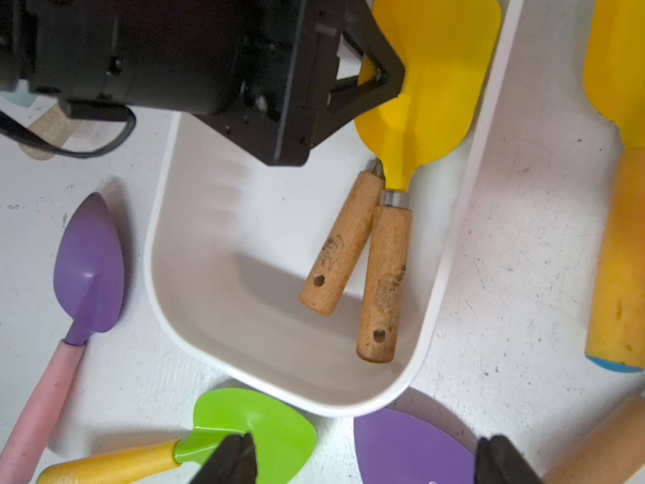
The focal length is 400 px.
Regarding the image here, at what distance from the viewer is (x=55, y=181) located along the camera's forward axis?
359 mm

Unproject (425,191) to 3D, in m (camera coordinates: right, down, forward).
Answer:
(0.064, -0.029, 0.240)

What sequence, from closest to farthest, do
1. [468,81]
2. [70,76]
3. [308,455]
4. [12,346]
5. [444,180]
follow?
1. [70,76]
2. [468,81]
3. [444,180]
4. [308,455]
5. [12,346]

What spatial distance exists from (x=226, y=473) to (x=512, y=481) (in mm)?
56

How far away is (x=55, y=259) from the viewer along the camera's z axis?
1.128 ft

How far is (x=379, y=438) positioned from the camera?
0.248 metres

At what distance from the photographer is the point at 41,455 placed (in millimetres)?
338

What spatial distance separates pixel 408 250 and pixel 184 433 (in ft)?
0.688

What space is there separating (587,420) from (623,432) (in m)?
0.021

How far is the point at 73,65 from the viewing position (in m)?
0.113

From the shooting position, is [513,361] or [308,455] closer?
[513,361]

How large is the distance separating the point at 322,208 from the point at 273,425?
0.450ft

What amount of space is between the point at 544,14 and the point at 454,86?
72mm

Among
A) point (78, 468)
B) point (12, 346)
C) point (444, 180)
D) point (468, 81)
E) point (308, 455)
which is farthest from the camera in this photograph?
point (12, 346)

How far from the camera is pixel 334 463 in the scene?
26.4 cm

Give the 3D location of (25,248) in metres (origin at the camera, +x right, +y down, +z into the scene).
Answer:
(-0.244, 0.005, 0.372)

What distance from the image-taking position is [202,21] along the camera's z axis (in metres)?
0.124

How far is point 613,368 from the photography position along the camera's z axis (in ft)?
0.599

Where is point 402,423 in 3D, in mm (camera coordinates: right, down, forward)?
(50, 102, 242)

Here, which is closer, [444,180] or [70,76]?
[70,76]

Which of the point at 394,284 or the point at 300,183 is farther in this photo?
the point at 300,183

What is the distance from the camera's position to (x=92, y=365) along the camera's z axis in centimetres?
34.3

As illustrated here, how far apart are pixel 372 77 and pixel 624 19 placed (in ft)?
0.460
